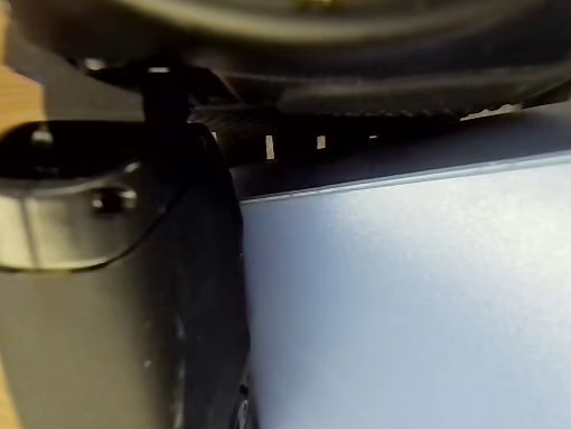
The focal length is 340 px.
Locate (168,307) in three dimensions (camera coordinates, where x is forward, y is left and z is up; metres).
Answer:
(0.050, 0.017, -0.014)

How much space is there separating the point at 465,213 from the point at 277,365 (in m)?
0.053

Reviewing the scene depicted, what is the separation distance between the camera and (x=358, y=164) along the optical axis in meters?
0.070

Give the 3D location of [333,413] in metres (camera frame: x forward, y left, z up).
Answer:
(0.078, -0.011, -0.047)

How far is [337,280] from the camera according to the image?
0.226 feet

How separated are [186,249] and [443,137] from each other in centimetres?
5.6

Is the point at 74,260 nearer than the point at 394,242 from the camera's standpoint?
Yes

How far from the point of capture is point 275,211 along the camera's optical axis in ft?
0.223

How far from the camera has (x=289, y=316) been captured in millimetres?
74

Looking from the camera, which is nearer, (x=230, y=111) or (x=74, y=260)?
(x=74, y=260)

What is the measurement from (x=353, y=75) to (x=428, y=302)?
0.045 m

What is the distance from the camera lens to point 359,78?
0.174 feet

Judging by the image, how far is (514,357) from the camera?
0.064m

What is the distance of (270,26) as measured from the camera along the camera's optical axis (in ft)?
0.153

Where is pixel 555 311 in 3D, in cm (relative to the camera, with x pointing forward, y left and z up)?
(6.0, -5.0, -1.8)

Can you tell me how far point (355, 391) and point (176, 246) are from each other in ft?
0.174

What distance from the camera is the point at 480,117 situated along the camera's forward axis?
71 mm

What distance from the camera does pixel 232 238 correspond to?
2.64 inches

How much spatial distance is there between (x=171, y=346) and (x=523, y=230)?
0.062m

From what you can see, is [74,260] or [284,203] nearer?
[74,260]
